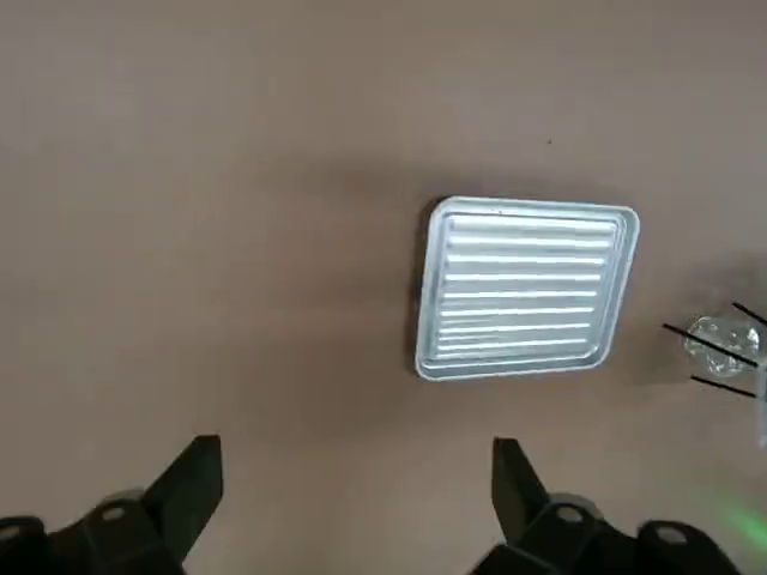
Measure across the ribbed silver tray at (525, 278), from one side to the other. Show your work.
Physical size ≈ 19.9 cm
Opposite edges: (522, 373), (532, 201)
Size in the image = √((532 - 522)² + (373 - 201)²) = 172 px
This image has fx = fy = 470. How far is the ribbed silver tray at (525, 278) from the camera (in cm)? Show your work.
Depth = focal length × physical size / size in the image = 470 × 19.9 / 172 = 54.4 cm
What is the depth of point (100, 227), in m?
0.381
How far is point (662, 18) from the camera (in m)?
0.466
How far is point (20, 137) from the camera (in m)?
0.347
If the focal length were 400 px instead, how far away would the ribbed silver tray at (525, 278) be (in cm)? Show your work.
Depth = focal length × physical size / size in the image = 400 × 19.9 / 172 = 46.3 cm
